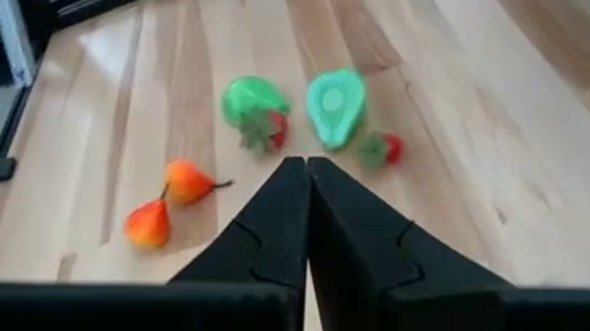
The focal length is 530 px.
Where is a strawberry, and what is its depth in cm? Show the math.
Pixel: (380, 151)
Endpoints: (359, 151), (402, 151)
Span in the image = 402 - 359 = 43 px
Real span ≈ 3.0 cm
Depth = focal length × real span / span in the image = 530 × 3.0 / 43 = 37.0 cm
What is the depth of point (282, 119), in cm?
41.7
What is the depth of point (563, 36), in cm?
39.3
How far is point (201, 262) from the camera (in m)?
0.064
